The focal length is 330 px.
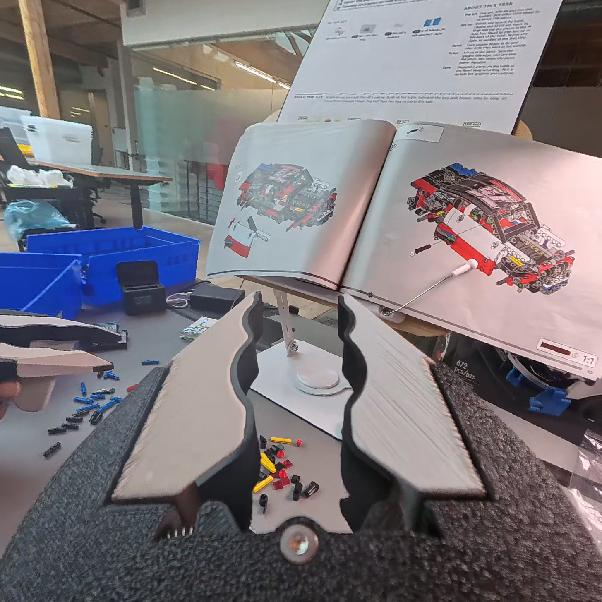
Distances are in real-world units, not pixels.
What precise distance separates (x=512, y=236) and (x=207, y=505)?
0.36 meters

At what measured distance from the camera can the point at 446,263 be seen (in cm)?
33.1

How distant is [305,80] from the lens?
0.47 m

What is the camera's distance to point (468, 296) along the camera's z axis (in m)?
0.32

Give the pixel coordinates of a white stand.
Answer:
[309,387]

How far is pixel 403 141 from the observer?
1.200 ft

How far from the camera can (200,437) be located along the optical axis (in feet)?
0.23

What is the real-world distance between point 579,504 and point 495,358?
0.646ft

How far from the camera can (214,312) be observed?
703mm

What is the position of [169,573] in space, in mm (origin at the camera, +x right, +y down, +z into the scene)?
(-19, 40, 45)

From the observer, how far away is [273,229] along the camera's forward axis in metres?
0.40

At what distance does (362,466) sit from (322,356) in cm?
49.6

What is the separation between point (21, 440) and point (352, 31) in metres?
0.62

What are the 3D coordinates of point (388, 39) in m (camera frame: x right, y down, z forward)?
(0.107, -0.312, 0.435)

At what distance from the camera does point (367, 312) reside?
0.12 metres

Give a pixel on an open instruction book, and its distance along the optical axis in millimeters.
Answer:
(420, 224), 341 millimeters
